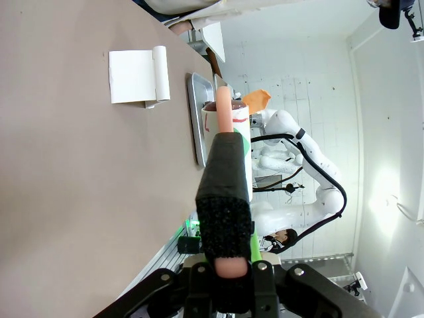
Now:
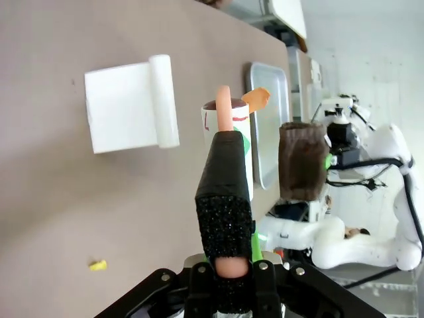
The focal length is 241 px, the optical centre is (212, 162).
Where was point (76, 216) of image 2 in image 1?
[99, 145]
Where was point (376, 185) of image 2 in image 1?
[295, 188]
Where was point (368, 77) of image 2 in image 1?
[278, 97]
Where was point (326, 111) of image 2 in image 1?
hidden
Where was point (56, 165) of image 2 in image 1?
[91, 104]
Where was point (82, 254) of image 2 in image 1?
[101, 177]
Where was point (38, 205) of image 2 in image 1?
[79, 127]
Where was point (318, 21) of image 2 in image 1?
[233, 49]
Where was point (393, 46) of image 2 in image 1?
[302, 67]
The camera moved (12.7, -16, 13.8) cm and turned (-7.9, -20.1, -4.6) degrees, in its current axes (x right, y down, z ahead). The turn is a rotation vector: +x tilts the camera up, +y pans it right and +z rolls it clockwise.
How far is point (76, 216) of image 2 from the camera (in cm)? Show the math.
Same point in image 1: (99, 145)
Lens distortion: too large to triangulate
Depth ≈ 26.6 cm
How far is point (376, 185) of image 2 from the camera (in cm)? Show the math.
Same point in image 1: (295, 188)
Lens distortion: too large to triangulate
Depth ≈ 199.2 cm
